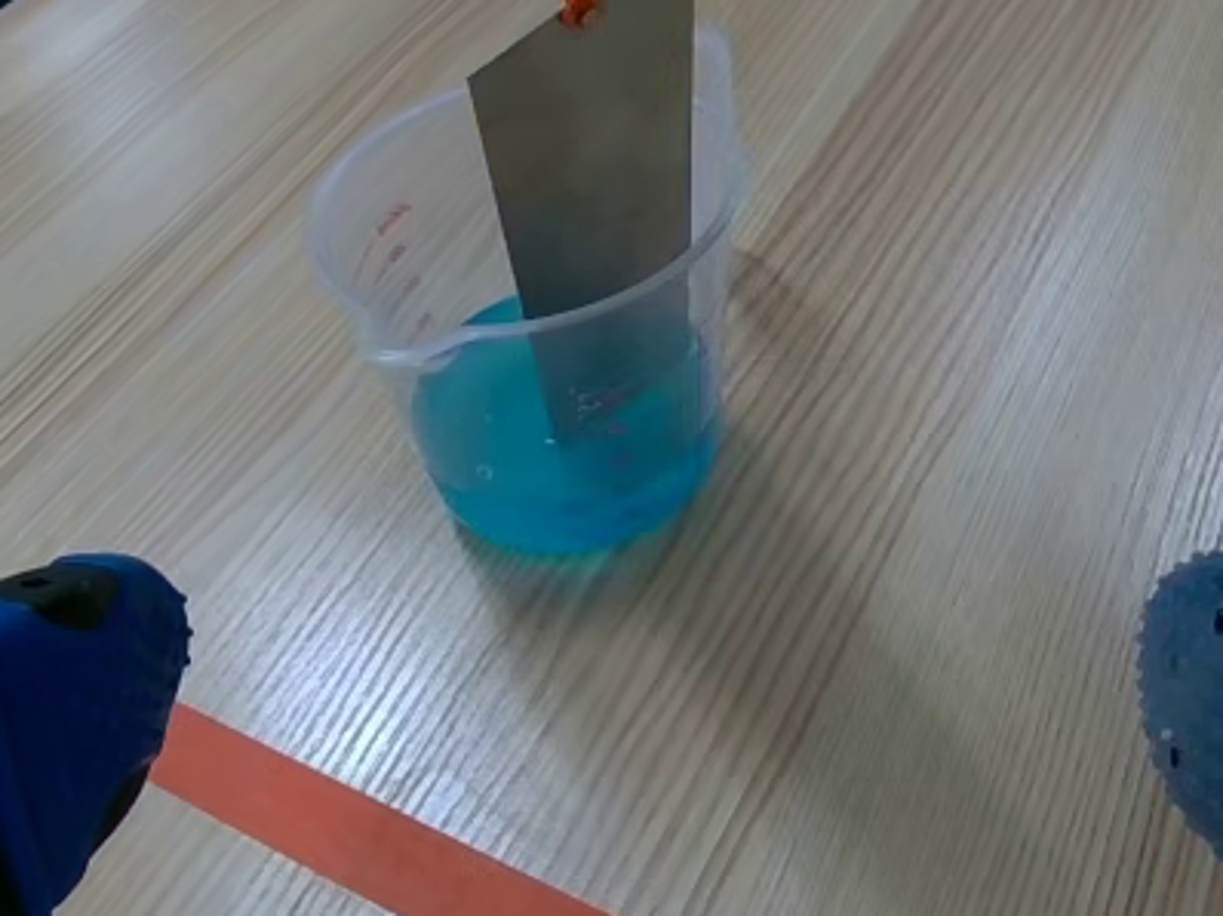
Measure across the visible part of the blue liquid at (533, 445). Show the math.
Real size: about 7.0 cm
Opposite edges: (424, 452), (716, 436)
Size in pixels = sqrt((716 - 424)^2 + (452 - 436)^2) = 292 px
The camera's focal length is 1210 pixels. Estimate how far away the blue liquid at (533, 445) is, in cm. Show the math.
Depth = focal length * real size / size in pixels = 1210 * 7.0 / 292 = 29.0 cm
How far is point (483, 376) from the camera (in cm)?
24.3
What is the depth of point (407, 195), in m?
0.286
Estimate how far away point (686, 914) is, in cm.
24.0
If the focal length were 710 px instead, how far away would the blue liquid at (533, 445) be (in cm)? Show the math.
Depth = focal length * real size / size in pixels = 710 * 7.0 / 292 = 17.0 cm
